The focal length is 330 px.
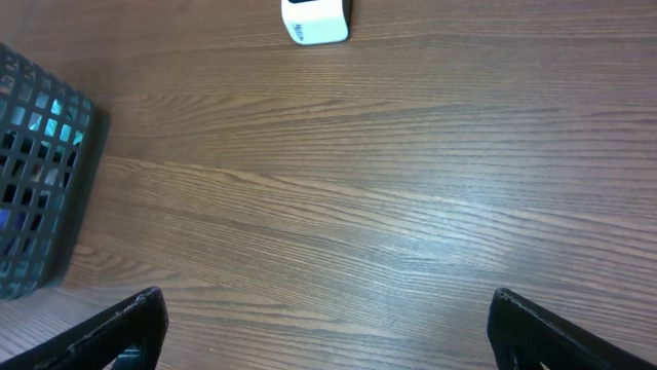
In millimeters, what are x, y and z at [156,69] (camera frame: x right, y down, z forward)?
(-315, -213, 618)

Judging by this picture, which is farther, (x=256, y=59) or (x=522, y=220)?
(x=256, y=59)

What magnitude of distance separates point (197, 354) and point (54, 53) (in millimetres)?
749

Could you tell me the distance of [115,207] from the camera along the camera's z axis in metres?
0.57

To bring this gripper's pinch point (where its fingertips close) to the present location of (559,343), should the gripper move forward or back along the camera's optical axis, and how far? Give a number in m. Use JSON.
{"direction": "back", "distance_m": 0.028}

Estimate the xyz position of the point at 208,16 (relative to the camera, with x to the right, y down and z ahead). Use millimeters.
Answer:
(-213, -304, 605)

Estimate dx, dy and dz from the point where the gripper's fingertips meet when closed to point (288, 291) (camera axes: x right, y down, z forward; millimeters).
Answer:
(-46, 103, 332)

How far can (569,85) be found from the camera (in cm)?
37.5

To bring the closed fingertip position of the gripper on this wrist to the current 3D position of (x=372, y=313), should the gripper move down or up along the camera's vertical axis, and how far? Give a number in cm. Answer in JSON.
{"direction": "down", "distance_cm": 11.7}

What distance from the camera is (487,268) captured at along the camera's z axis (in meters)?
0.36

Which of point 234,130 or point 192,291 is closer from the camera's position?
point 192,291

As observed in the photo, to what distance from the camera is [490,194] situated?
375 mm

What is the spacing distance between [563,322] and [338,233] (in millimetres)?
355

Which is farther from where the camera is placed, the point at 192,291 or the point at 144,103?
the point at 144,103

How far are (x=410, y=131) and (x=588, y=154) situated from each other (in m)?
0.19

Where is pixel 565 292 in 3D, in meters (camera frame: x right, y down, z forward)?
(0.240, 0.109, 0.329)

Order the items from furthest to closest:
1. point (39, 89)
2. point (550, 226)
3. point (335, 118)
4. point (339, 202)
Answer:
point (39, 89) > point (335, 118) > point (339, 202) > point (550, 226)

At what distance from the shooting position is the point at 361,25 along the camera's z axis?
0.49m

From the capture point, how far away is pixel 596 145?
1.153 feet

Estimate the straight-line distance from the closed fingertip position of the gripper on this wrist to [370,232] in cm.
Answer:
32.1

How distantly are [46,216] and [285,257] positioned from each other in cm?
39.4

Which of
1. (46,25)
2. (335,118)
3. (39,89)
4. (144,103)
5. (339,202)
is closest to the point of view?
(339,202)

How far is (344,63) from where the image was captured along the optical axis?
48.2 cm

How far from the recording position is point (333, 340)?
39.3 cm

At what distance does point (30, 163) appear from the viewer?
48.9cm

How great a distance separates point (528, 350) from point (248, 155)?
0.46m

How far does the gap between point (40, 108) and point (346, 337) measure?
1.822 ft
